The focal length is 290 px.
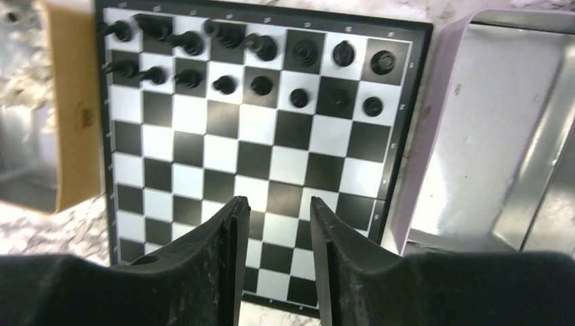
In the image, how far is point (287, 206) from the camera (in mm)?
272

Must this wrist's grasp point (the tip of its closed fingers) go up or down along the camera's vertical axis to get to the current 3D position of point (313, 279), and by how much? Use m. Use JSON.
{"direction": "down", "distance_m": 0.094}

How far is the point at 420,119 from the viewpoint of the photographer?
9.24 inches

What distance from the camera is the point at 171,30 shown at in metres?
0.245

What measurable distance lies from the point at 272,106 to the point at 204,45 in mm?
75

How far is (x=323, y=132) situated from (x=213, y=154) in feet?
0.337

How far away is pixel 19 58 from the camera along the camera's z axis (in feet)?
0.949

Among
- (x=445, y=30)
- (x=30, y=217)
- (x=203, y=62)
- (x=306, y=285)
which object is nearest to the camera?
(x=445, y=30)

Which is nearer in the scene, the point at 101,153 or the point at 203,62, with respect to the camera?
the point at 203,62

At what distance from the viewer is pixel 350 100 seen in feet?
0.778

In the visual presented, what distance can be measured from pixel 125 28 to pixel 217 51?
8.3 cm

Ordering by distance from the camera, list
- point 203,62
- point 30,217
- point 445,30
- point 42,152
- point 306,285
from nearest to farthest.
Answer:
point 445,30 → point 203,62 → point 306,285 → point 42,152 → point 30,217

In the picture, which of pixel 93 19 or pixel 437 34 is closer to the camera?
pixel 437 34

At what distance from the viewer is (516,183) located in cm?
24.7

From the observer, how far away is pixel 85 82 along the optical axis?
27.0 centimetres

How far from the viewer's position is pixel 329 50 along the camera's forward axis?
0.750 ft

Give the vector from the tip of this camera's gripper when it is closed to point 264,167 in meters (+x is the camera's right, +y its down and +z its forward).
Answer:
(-0.017, -0.016, 0.116)

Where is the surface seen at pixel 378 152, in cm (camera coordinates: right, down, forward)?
(7.4, -1.0, 24.5)

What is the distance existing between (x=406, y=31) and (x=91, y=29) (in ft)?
0.897

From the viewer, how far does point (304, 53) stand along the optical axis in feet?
0.741

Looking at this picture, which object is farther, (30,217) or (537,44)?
(30,217)

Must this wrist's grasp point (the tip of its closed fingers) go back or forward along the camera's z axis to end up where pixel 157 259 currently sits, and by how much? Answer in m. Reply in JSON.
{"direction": "back", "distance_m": 0.076}

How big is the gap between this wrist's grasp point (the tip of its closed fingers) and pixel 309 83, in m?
0.124

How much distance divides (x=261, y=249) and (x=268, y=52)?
0.596ft

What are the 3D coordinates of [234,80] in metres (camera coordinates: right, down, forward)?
(-0.046, -0.071, 0.247)

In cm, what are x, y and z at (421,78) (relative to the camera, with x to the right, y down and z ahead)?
(10.1, -6.6, 22.4)

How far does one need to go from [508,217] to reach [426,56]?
0.526 feet
